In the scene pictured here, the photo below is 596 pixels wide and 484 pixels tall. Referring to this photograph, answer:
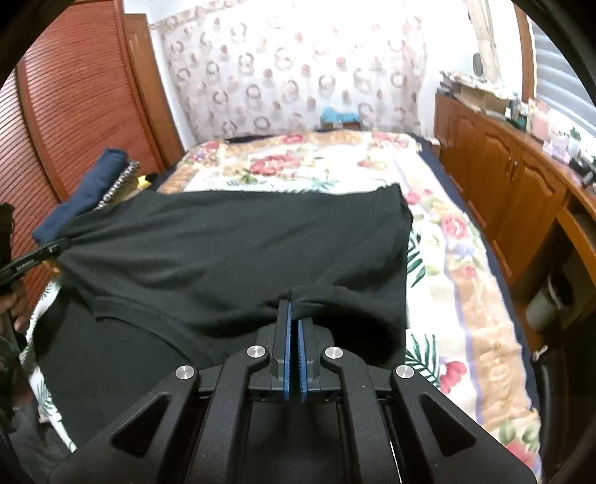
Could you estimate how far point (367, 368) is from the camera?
6.6 centimetres

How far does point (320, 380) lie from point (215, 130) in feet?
7.627

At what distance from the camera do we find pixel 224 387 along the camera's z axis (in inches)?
2.23

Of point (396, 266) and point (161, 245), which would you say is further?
point (161, 245)

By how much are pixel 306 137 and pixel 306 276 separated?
1215mm

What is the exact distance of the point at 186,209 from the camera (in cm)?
30.5

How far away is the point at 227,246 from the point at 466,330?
485 mm

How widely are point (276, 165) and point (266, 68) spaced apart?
1203mm

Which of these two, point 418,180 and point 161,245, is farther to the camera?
point 418,180

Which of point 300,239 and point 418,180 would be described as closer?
point 300,239

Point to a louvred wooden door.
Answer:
[75, 112]

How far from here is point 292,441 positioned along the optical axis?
10.6 cm

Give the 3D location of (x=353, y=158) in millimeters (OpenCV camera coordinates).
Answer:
(280, -403, 970)

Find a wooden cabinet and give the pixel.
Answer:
[522,194]

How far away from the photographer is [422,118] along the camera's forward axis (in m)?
1.518

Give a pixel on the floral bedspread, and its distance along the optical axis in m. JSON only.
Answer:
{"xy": [298, 164], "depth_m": 0.997}

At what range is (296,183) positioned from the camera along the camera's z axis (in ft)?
2.810

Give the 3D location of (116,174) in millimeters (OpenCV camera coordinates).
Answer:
(-380, -157, 371)

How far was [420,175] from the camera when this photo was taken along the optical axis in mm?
807

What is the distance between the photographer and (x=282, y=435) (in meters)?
0.110
